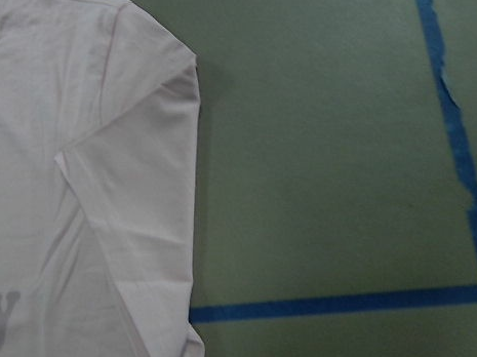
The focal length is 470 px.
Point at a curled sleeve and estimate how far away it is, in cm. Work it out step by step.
Position in the image: (129, 171)
Endpoints: (125, 5), (131, 339)
Size in the image = sqrt((131 - 125)**2 + (339 - 5)**2) = 334 px
True size ~ 23.8 cm
Distance from the camera = focal length * true size / size in the image = 470 * 23.8 / 334 = 33.5 cm
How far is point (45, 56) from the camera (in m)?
0.388
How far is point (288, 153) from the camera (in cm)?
31.0
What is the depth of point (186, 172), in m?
0.325
